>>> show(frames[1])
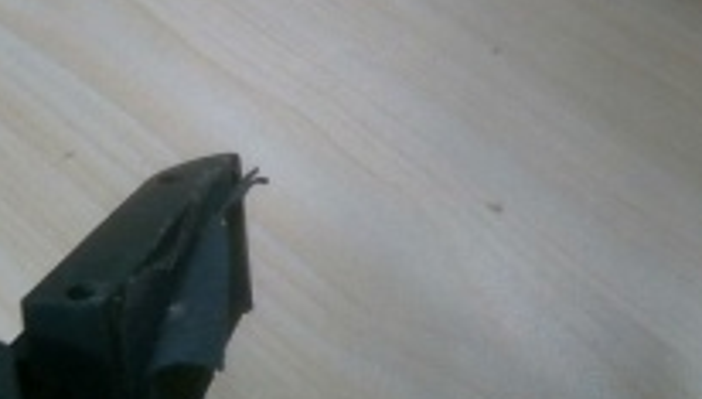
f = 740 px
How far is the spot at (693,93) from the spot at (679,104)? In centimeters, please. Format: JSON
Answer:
{"result_cm": 0.4}
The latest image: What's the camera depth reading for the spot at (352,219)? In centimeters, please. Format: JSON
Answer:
{"result_cm": 14.5}
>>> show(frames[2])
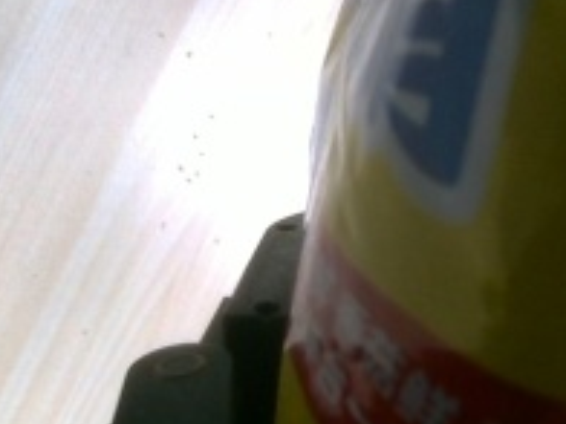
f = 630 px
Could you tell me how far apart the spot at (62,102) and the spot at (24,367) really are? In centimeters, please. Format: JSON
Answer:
{"result_cm": 10.2}
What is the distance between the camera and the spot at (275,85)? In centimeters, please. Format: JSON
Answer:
{"result_cm": 29.5}
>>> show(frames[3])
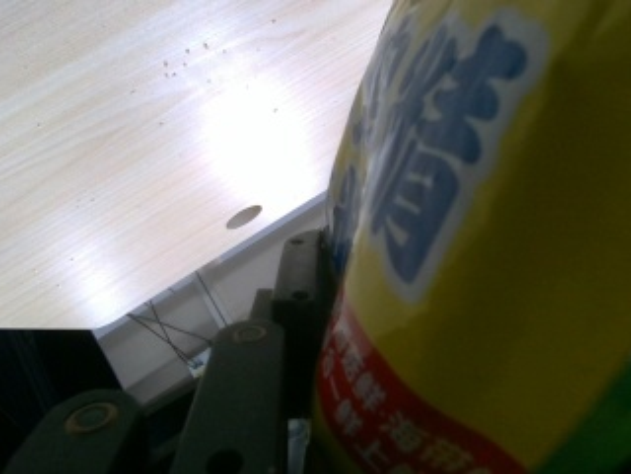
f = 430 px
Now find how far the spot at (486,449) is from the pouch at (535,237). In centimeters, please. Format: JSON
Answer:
{"result_cm": 2.9}
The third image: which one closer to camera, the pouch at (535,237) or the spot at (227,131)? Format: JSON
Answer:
{"result": "pouch at (535,237)"}
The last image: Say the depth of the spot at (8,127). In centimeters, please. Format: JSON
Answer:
{"result_cm": 22.6}
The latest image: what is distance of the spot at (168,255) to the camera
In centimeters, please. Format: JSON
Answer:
{"result_cm": 51.8}
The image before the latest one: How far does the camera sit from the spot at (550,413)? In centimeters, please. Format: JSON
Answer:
{"result_cm": 5.1}
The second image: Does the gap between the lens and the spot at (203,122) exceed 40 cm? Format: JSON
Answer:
{"result": false}
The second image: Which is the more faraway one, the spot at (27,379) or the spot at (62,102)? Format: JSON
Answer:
{"result": "spot at (27,379)"}
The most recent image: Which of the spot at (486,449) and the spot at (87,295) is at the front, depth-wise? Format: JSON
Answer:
{"result": "spot at (486,449)"}
